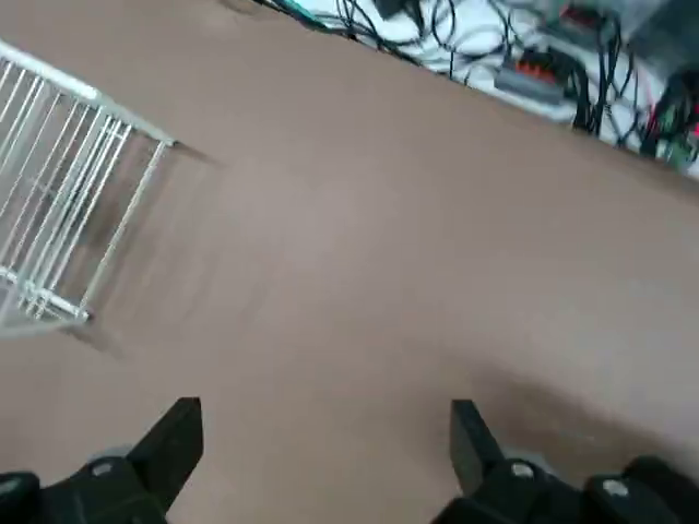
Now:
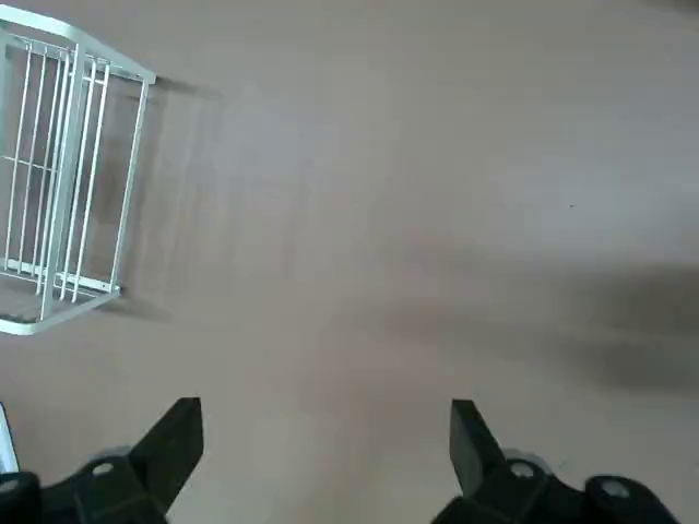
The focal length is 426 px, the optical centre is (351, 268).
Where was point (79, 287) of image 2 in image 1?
[48, 304]
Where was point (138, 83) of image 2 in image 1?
[158, 141]
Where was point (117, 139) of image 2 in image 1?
[128, 182]
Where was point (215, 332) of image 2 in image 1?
[162, 377]
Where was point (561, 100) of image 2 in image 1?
[531, 235]
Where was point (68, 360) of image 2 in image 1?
[18, 371]
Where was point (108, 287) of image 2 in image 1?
[77, 311]
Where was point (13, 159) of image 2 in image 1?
[35, 181]
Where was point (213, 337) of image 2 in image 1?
[158, 382]
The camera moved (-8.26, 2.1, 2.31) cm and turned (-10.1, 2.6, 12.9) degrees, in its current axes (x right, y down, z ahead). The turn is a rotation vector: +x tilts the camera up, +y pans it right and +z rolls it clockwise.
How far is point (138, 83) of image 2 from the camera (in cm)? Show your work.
In image 1: (158, 141)
Lens distortion: small
Corrected for the turn = (158, 141) rotated by (10.1, -2.6, -12.9) degrees = (86, 105)
Shift in x = 86 - 138 = -52 px
Pixels from centre = 86 - 351 = -265 px
Depth = (focal length × move right - pixels from centre × move ahead) / shift = (426 × (-8.26) - (-265) × 2.31) / (-52) = (-3518.76 - (-612.15)) / (-52) = -2906.61 / (-52) = 55.9 cm
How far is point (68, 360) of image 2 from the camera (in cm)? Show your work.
In image 1: (18, 371)
Lens distortion: small
Corrected for the turn = (18, 371) rotated by (10.1, -2.6, -12.9) degrees = (24, 369)
Shift in x = 24 - 68 = -44 px
Pixels from centre = 24 - 351 = -327 px
Depth = (focal length × move right - pixels from centre × move ahead) / shift = (426 × (-8.26) - (-327) × 2.31) / (-44) = (-3518.76 - (-755.37)) / (-44) = -2763.39 / (-44) = 62.8 cm
